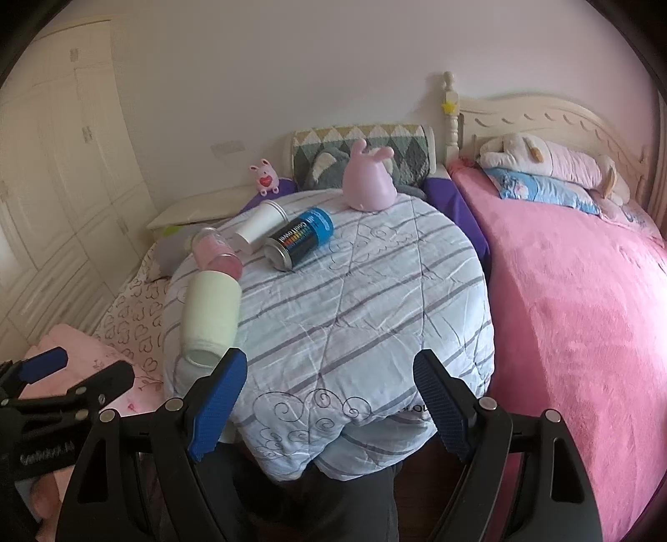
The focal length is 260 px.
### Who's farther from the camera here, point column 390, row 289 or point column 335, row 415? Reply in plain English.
Point column 390, row 289 is deeper.

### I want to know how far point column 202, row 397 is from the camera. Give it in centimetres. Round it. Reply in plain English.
Maybe 8 cm.

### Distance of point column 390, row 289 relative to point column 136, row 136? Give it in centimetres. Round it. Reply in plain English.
approx 222 cm

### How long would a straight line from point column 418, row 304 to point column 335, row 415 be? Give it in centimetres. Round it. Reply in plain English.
The distance is about 17 cm.

